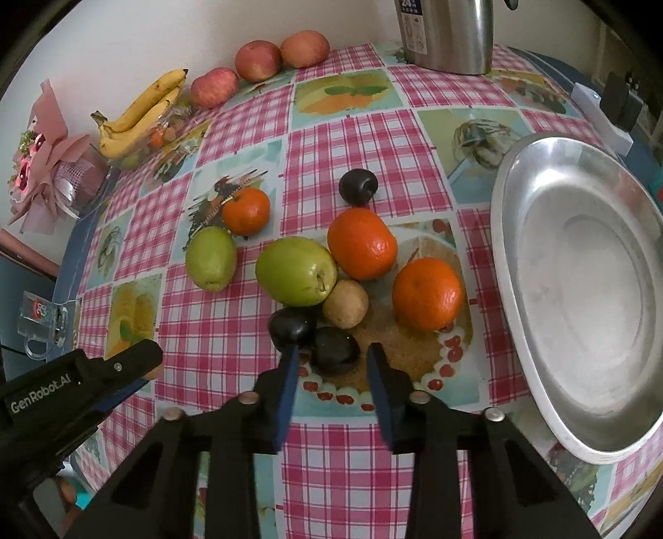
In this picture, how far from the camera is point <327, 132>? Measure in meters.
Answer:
0.206
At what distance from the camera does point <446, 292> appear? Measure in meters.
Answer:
0.108
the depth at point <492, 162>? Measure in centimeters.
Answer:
15.3
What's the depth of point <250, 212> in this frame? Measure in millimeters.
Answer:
165
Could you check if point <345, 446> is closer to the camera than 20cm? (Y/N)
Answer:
Y
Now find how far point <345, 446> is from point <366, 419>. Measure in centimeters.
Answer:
2.0
